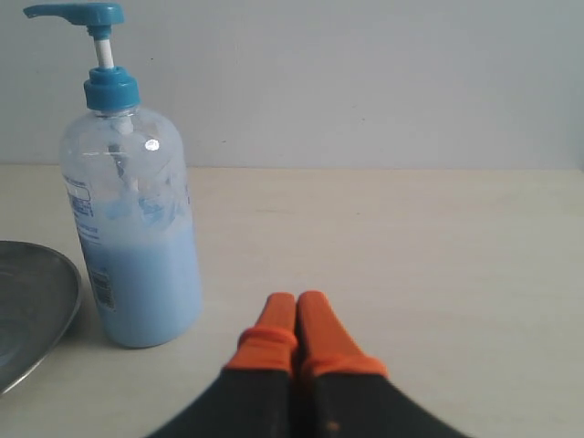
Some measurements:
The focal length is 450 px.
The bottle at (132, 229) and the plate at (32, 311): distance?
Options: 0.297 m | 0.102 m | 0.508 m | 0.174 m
0.174 m
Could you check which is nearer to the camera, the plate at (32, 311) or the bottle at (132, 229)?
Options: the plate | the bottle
the bottle
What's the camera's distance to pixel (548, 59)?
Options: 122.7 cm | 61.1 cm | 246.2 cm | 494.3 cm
61.1 cm
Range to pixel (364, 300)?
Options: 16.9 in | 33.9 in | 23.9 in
16.9 in
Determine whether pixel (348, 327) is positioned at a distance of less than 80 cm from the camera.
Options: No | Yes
Yes
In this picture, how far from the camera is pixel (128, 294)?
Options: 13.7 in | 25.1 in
13.7 in
